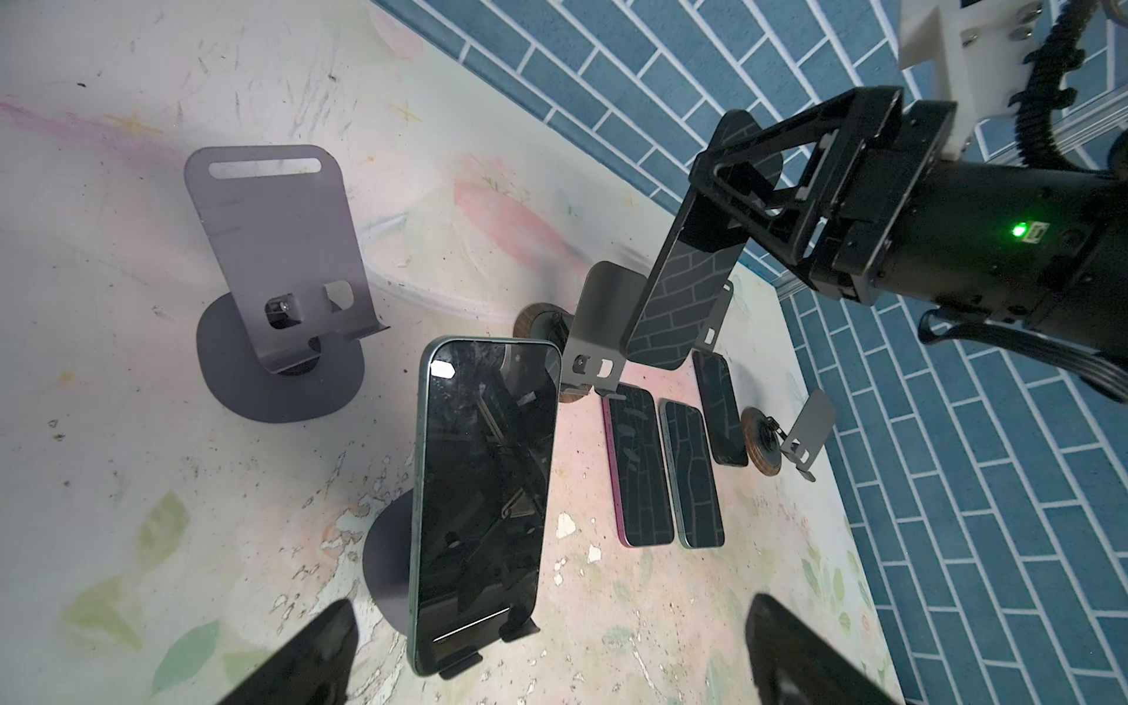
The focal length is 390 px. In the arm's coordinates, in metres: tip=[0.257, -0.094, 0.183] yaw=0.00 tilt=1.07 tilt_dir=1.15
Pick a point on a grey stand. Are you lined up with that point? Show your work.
Grey stand: at (385, 561)
Going straight down, the gripper lands at: (351, 609)
Error right in the image ≈ 0.014 m
Error up in the image ≈ 0.023 m
Image right, in the arm's axes = (cos(yaw), sin(yaw)) = (cos(0.00), sin(0.00)) = (1.000, 0.000)
Image up, in the arm's axes = (-sin(yaw), cos(yaw)) = (0.000, 1.000)
Move = error right × image right + error up × image up = 0.014 × (1.000, 0.000) + 0.023 × (0.000, 1.000) = (0.014, 0.023) m
Target = tip + move = (0.257, -0.094) + (0.014, 0.023) = (0.271, -0.071) m
Length of the move = √(0.014² + 0.023²) = 0.027 m
Lined up (within 0.02 m)? 0.027 ≥ 0.02, so no
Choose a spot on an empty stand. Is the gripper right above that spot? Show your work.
Empty stand: at (275, 244)
Going straight down, the gripper lands at: (351, 609)
Error right in the image ≈ -0.080 m
Error up in the image ≈ 0.135 m
Image right, in the arm's axes = (cos(yaw), sin(yaw)) = (cos(0.00), sin(0.00)) = (1.000, 0.000)
Image up, in the arm's axes = (-sin(yaw), cos(yaw)) = (0.000, 1.000)
Move = error right × image right + error up × image up = -0.080 × (1.000, 0.000) + 0.135 × (0.000, 1.000) = (-0.080, 0.135) m
Target = tip + move = (0.257, -0.094) + (-0.080, 0.135) = (0.177, 0.041) m
Length of the move = √((-0.080)² + 0.135²) = 0.157 m
Lined up (within 0.02 m)? 0.157 ≥ 0.02, so no
